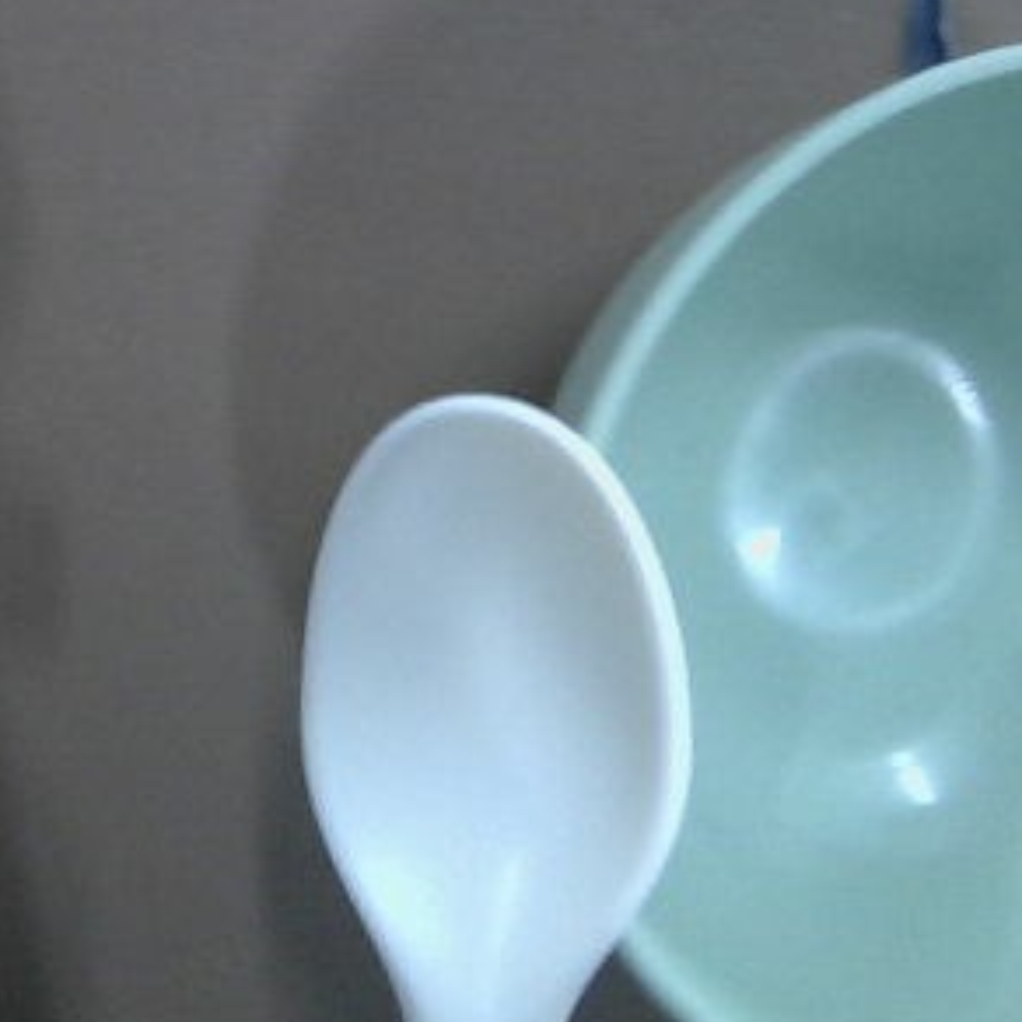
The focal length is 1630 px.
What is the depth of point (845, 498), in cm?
24.1
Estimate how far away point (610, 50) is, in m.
0.237
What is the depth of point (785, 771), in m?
0.243
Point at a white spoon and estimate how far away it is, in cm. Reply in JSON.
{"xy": [495, 666], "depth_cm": 14.9}
